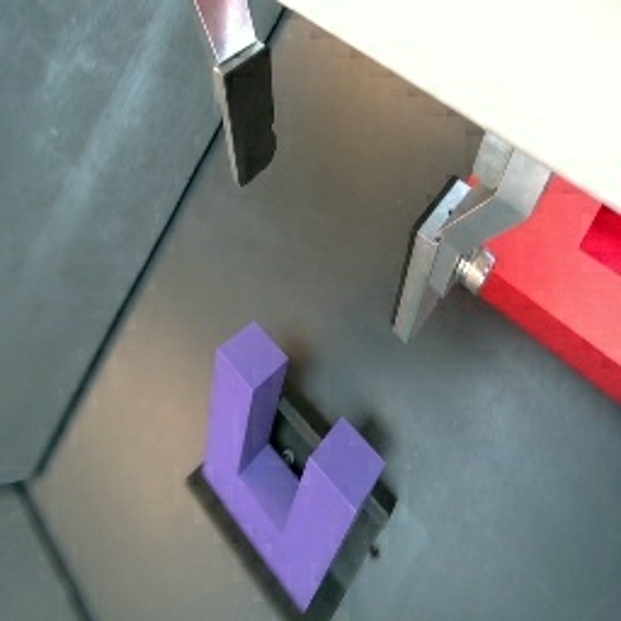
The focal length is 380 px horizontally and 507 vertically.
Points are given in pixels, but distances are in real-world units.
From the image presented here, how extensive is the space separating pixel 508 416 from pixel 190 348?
24.8cm

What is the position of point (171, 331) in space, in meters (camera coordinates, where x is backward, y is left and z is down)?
(-0.339, 0.119, 0.014)

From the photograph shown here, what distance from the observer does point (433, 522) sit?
0.818 feet

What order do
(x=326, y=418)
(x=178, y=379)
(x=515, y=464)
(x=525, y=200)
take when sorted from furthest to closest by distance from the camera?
(x=178, y=379)
(x=326, y=418)
(x=515, y=464)
(x=525, y=200)

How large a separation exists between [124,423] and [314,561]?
213 mm

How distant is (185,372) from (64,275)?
0.416 feet

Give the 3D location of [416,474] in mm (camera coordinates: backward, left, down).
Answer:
(-257, -77, 84)

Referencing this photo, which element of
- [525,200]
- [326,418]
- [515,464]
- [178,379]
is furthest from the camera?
[178,379]

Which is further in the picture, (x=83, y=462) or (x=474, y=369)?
(x=83, y=462)

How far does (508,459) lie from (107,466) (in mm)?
325

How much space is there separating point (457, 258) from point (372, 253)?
0.616ft

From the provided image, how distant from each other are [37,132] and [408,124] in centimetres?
30.0

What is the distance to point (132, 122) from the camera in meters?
0.325

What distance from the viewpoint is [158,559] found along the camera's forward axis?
0.310 meters

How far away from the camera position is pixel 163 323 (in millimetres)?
342

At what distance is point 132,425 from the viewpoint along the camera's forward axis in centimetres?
33.8

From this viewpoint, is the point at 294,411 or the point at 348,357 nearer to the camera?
the point at 294,411

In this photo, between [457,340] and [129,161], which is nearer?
[457,340]

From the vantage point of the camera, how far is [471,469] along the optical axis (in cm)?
24.7

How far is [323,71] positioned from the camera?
0.326 metres

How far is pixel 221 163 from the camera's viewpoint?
347mm

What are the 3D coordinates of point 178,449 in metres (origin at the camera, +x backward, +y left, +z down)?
(-0.319, 0.106, 0.089)

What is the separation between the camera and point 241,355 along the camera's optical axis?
215 mm
